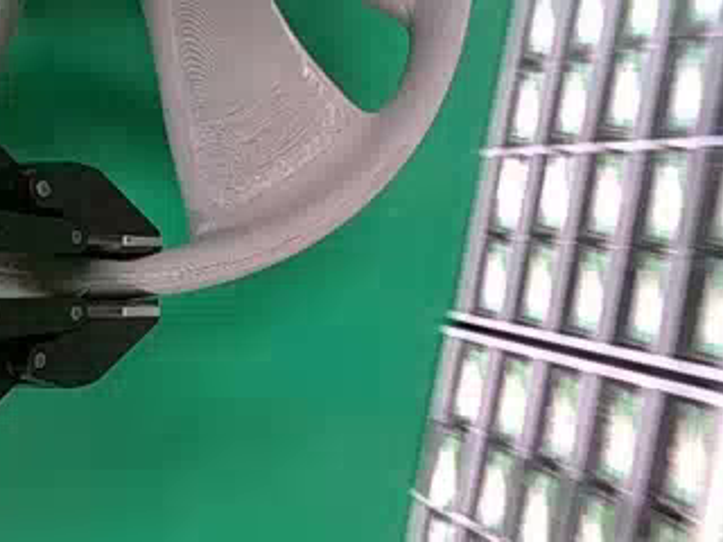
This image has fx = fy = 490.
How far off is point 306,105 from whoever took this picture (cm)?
around 18.5 centimeters
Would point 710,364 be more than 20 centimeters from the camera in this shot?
yes
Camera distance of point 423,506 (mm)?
around 453 millimeters
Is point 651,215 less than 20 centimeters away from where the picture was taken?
no
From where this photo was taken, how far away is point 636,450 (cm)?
around 34.0 centimeters
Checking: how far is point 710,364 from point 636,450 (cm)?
around 7.7 centimeters
